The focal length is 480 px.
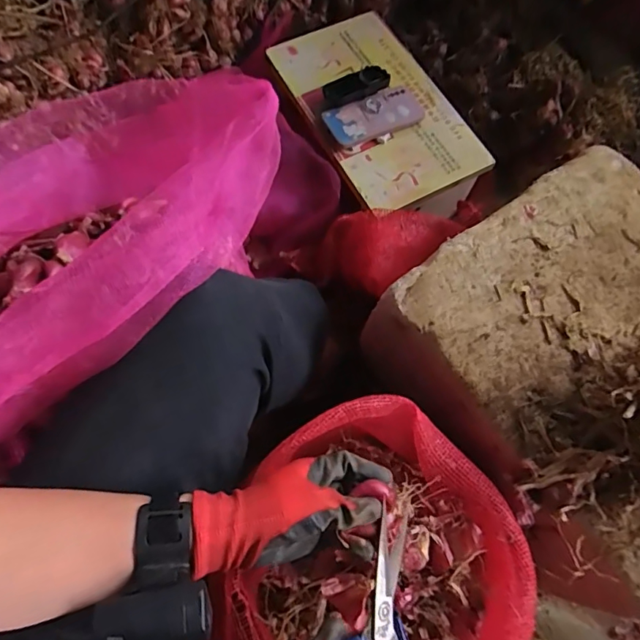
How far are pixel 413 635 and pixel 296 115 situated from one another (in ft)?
2.590

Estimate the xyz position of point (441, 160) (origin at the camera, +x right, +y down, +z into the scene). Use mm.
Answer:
(202, -265, 811)

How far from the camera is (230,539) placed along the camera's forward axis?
1.101 feet

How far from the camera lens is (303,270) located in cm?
81.8

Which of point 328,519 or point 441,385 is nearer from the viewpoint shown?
point 328,519

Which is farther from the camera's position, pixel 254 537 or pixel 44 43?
pixel 44 43

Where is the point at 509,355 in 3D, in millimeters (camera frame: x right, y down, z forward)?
(216, 40, 552)

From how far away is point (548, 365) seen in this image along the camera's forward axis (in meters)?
0.549

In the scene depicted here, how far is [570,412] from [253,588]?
1.261 feet

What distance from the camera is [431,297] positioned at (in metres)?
0.579

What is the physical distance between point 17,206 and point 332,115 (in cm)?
55.2

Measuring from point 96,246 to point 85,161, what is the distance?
79 millimetres

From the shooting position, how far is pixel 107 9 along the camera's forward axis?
868 millimetres

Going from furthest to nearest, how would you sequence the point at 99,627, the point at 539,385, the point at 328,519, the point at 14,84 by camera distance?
the point at 14,84 → the point at 539,385 → the point at 328,519 → the point at 99,627

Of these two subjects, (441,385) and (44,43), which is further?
(44,43)

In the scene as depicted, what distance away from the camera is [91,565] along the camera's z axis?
302 millimetres

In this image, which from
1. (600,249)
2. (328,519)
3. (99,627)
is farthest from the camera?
(600,249)

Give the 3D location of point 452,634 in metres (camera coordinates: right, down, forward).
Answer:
(0.127, 0.303, 0.457)

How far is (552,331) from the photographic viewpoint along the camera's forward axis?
56.3cm

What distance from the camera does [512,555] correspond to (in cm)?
45.4

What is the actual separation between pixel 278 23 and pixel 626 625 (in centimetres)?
120.1

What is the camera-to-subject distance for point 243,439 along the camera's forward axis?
429 mm

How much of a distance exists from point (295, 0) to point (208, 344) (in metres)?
0.893
